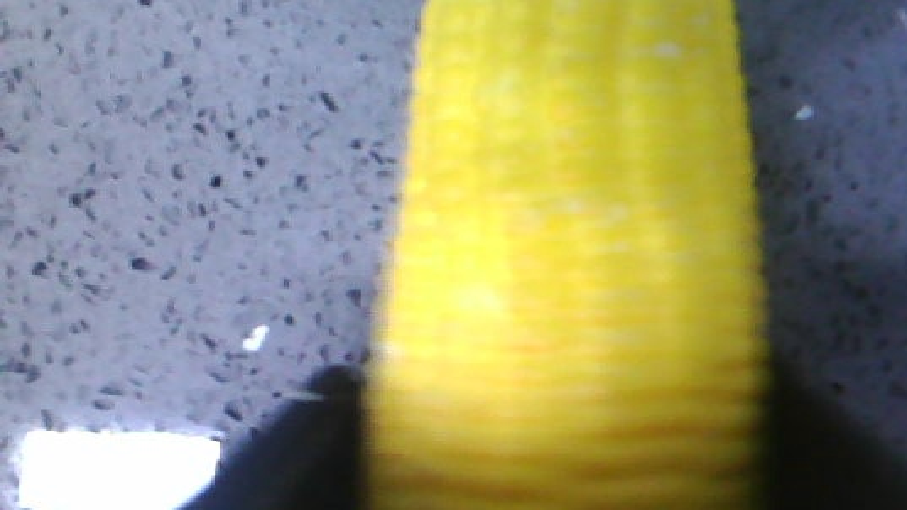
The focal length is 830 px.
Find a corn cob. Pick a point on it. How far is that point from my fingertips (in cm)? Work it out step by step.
Where the fingertips would meet: pixel (556, 423), depth: about 11.7 cm
Corn cob: pixel (568, 370), depth: about 8.4 cm
Ahead = object depth - fingertip depth = 8.4 - 11.7 = -3.3 cm
Right of the fingertips: about 0.0 cm
Down from the fingertips: about -1.4 cm
Straight-line distance = sqrt(ahead^2 + right^2 + down^2) = sqrt((-3.3)^2 + 0.0^2 + (-1.4)^2) = 3.6 cm
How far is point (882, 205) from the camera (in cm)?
13.2
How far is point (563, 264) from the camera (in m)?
0.086
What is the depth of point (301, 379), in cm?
13.0
